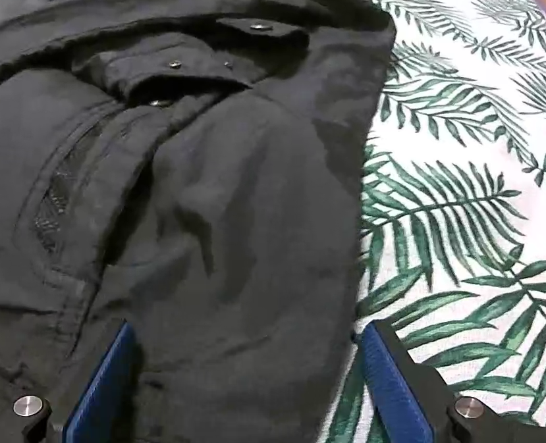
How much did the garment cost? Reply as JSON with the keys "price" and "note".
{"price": null, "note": "The price can't be told from the photo."}
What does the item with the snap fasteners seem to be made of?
Woven fabric
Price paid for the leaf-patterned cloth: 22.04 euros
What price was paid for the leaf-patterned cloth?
The leaf-patterned cloth cost 22.04 euros.
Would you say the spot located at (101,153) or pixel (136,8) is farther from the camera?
pixel (136,8)
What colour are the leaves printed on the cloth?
Green
